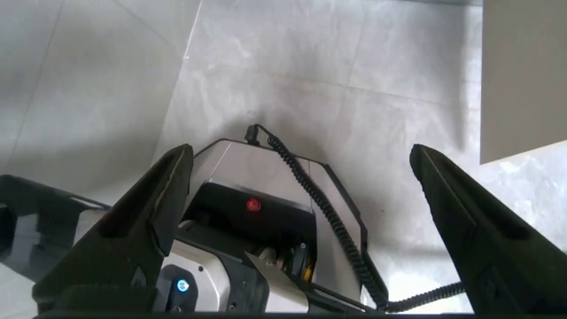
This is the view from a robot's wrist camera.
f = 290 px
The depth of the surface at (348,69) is 83.4 centimetres.
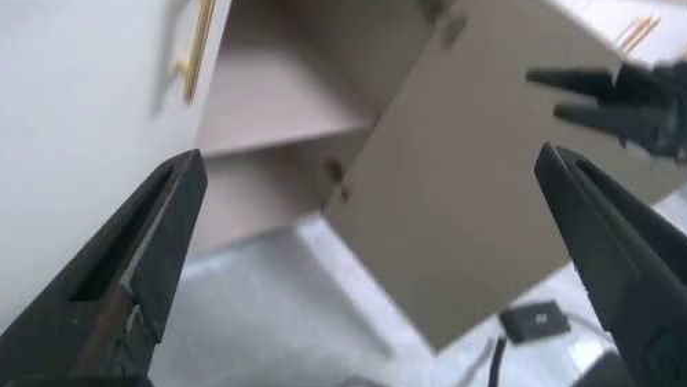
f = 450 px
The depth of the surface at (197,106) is 52.2 centimetres.
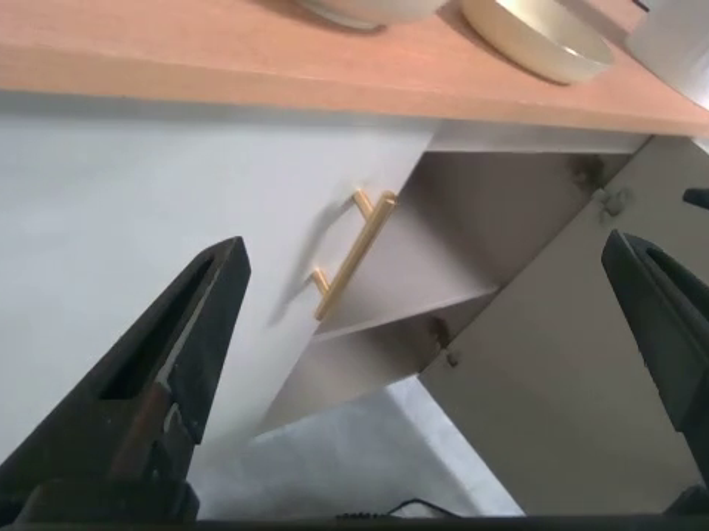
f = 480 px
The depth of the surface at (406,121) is 30.7 centimetres.
